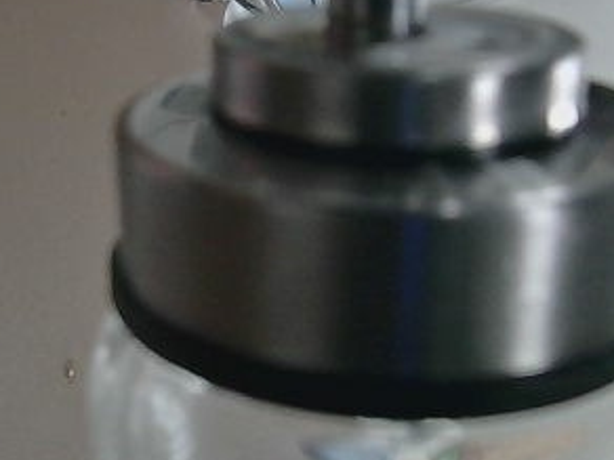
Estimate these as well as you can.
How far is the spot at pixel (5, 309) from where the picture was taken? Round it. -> 15 in.
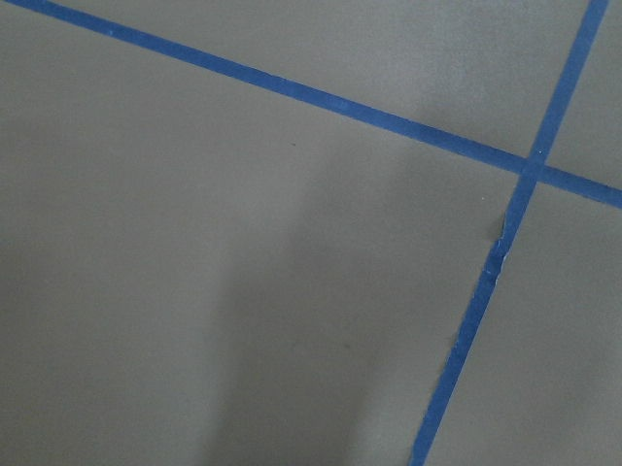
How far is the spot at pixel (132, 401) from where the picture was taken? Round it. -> 12 in.
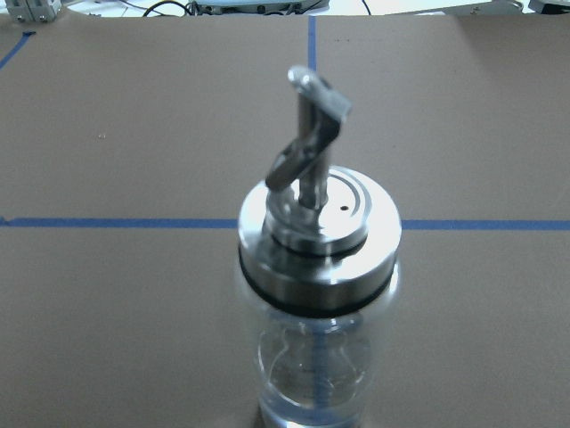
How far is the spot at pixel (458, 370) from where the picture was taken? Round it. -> 10 in.
